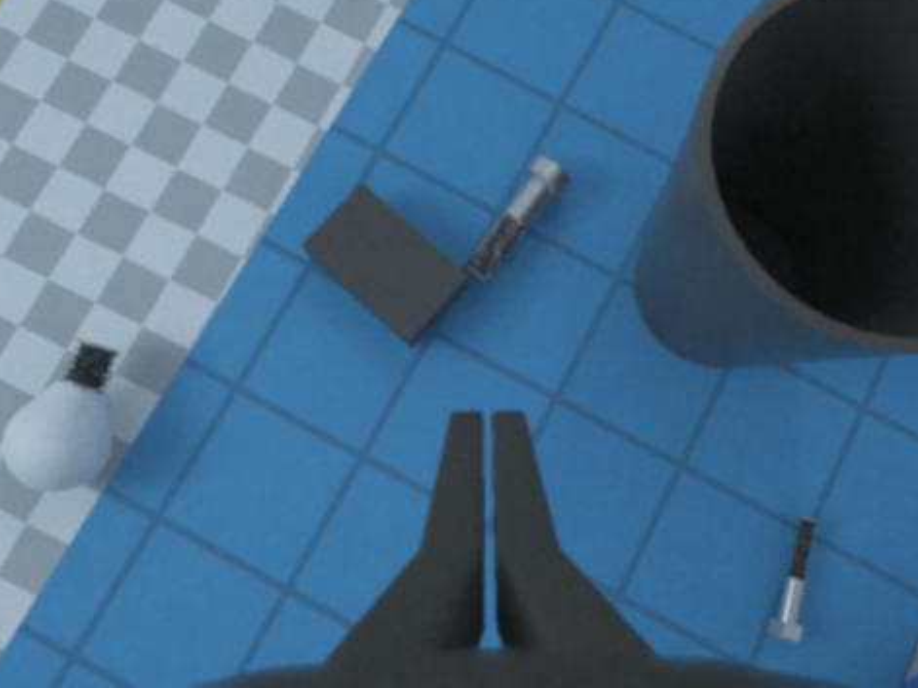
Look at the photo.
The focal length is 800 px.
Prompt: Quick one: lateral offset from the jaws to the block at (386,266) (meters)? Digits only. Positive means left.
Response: 0.030

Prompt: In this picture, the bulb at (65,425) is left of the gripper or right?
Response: left

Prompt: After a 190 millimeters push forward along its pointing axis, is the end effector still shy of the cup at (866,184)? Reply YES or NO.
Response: NO

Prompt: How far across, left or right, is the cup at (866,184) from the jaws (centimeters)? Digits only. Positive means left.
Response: -10.7

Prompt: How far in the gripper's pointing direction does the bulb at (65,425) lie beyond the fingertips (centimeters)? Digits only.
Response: 11.1

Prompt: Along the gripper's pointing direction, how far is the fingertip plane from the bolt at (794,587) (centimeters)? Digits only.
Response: 10.8

